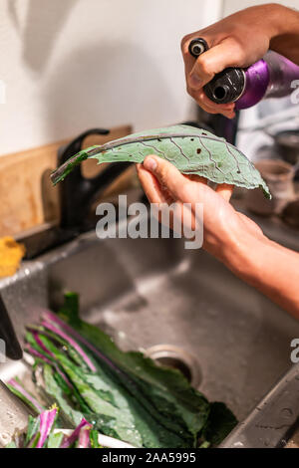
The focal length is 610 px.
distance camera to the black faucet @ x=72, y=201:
97.9 cm
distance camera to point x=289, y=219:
105.3 cm
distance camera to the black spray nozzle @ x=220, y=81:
70.3 cm
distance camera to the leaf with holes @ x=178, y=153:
66.4 cm
